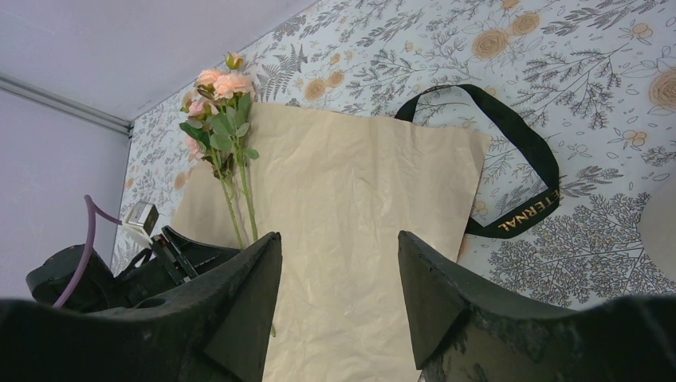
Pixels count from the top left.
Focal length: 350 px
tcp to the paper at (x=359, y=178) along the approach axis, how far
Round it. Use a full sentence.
Projected onto the approach axis, the distance from the fingertips to the paper at (x=359, y=178) comes to 9 inches.
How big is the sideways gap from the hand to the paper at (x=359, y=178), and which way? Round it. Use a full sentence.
I need to move sideways to line up with the paper at (x=359, y=178), and the move is 1 inch to the right.
